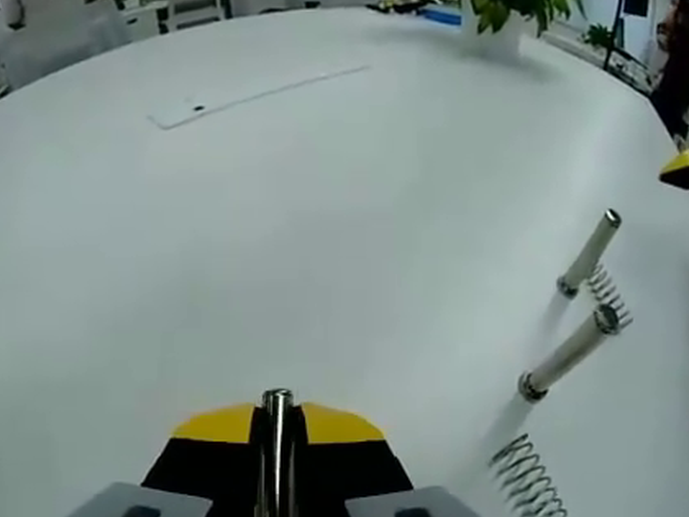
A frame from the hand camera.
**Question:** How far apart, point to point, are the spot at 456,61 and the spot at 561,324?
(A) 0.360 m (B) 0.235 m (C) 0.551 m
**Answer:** (C)

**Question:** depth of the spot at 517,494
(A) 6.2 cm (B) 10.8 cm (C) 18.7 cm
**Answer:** (B)

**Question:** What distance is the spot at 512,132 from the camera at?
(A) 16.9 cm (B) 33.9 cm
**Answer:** (B)

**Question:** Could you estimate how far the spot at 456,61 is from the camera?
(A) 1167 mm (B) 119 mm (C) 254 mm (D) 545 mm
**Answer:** (D)

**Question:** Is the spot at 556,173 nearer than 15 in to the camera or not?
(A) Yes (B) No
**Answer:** (A)

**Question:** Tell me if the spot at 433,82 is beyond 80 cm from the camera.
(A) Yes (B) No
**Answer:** (B)

